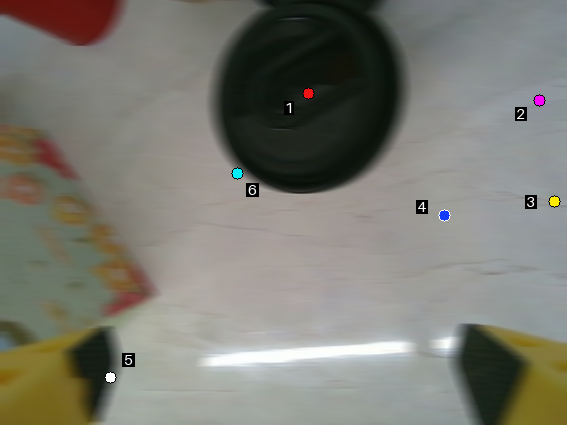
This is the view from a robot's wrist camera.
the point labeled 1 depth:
149 millimeters
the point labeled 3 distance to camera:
223 millimeters
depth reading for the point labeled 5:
92 millimeters
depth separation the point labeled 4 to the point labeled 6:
47 millimeters
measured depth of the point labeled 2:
221 millimeters
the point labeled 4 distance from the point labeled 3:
66 millimeters
